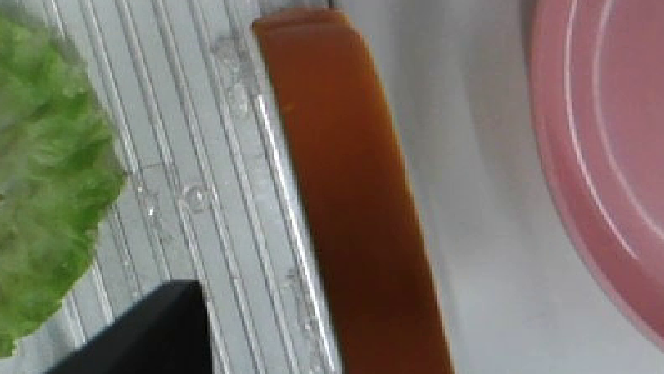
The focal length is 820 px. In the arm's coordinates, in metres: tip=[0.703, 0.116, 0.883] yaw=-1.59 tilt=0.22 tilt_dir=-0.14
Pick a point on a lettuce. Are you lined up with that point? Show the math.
Lettuce: at (14, 171)
Spot straight below the gripper: (433, 288)
Offset right in the image ~ -0.125 m
Offset up in the image ~ -0.007 m (measured parallel to the ground, though from here the point appears above the landing spot)
Image right, in the arm's axes = (cos(yaw), sin(yaw)) = (cos(-1.59), sin(-1.59)) = (-0.019, -1.000)
Image up, in the arm's axes = (-sin(yaw), cos(yaw)) = (1.000, -0.019)
Move = offset right * image right + offset up * image up = -0.125 * (-0.019, -1.000) + (-0.007) * (1.000, -0.019) = (-0.005, 0.125) m
Goal = tip + move = (0.703, 0.116) + (-0.005, 0.125) = (0.698, 0.241) m
Length of the move = sqrt((-0.005)**2 + 0.125**2) = 0.125 m
Lined up (within 0.02 m)? 0.125 >= 0.02, so no
